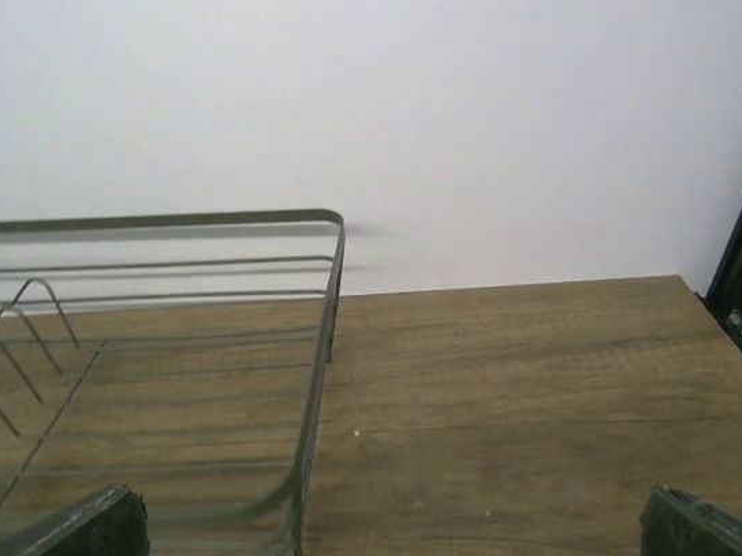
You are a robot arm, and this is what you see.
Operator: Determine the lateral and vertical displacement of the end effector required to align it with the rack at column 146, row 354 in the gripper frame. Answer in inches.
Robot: Left by 8 inches, down by 6 inches
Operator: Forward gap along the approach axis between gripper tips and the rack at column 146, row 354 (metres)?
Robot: 0.33 metres
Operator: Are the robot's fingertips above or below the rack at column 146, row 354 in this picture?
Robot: Below
